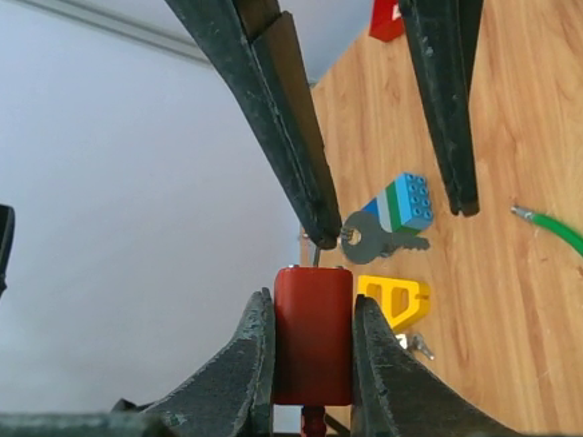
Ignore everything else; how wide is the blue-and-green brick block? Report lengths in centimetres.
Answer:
7.0 cm
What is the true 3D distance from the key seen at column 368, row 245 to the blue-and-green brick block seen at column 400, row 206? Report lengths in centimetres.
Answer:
I get 7.9 cm.
